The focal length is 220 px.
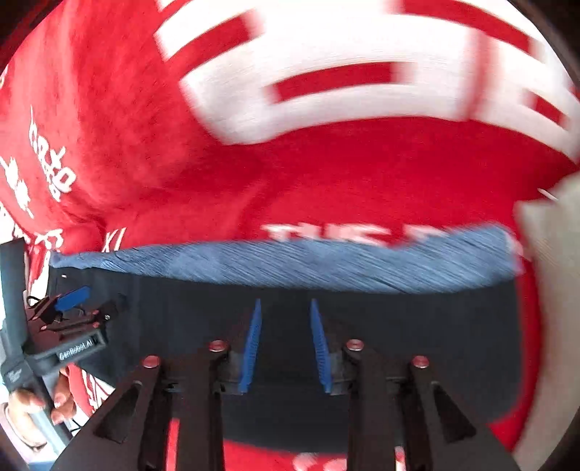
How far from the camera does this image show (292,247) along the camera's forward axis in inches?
7.29

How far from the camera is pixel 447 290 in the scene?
0.453 ft

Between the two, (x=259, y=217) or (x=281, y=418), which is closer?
(x=281, y=418)

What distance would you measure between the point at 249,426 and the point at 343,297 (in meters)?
0.141

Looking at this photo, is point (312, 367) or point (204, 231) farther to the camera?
point (204, 231)

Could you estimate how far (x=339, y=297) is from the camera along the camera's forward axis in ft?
0.533

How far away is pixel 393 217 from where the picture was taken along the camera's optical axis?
6.42 inches

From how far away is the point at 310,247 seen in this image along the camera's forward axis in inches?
7.09

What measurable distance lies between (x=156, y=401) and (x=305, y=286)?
136 millimetres

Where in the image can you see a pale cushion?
(551, 290)

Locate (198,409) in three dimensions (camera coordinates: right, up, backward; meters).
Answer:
(-0.025, -0.045, -0.047)

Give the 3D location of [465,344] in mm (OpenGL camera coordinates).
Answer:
(138, -74, -119)

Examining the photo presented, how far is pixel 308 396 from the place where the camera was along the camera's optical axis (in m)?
0.144

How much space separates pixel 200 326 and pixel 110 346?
175mm

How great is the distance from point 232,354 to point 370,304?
114mm

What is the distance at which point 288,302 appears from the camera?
0.563ft

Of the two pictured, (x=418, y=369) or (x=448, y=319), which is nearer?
(x=418, y=369)

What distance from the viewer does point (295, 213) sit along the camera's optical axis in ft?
0.622
